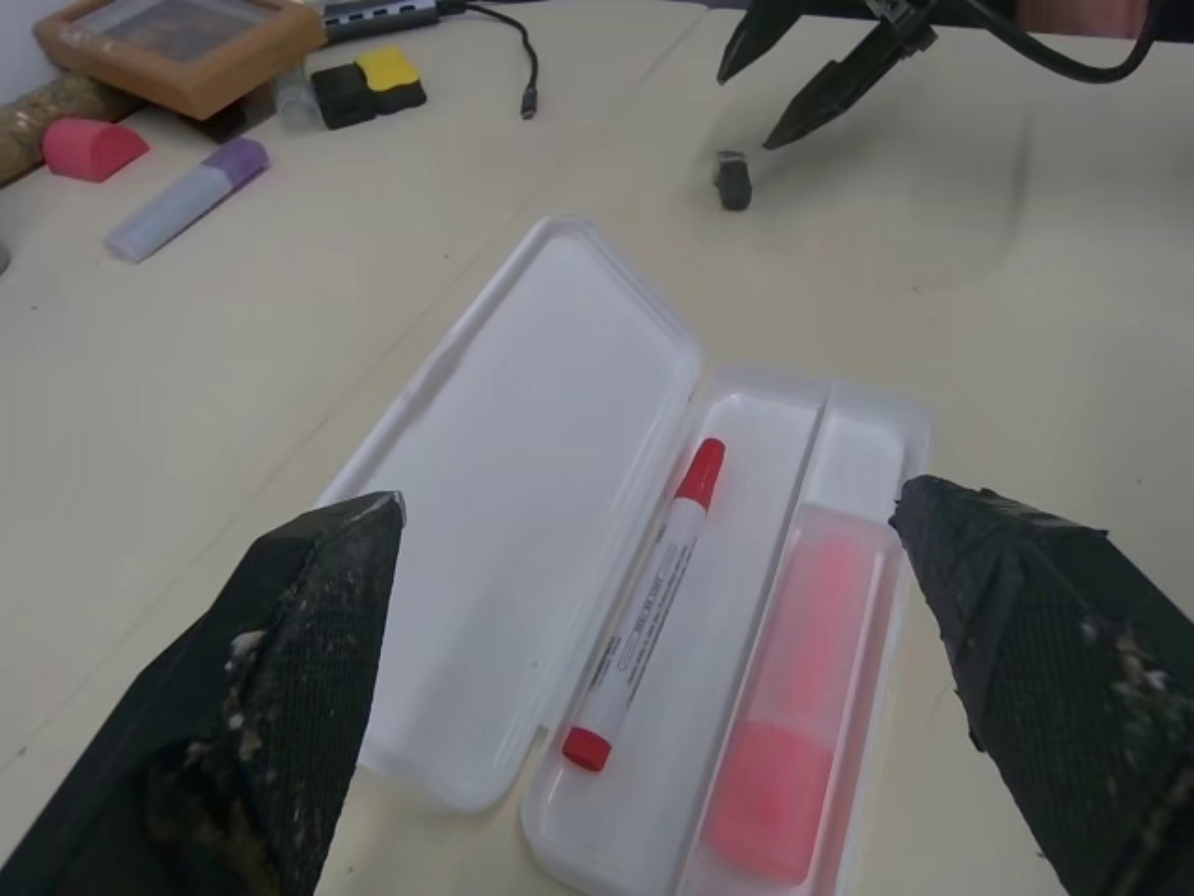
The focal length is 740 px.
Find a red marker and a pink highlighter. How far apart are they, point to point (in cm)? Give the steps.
Red marker: at (599, 719), depth ≈ 21.2 cm
Pink highlighter: at (773, 779), depth ≈ 19.4 cm
Gap across the image ≈ 4.7 cm
Depth gap = 21.2 - 19.4 = 1.8 cm
Total distance = sqrt(gap across the image^2 + depth gap^2) = sqrt(4.7^2 + 1.8^2) = 5.0 cm
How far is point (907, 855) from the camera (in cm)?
19.4
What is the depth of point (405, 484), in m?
0.204
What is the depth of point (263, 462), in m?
0.306
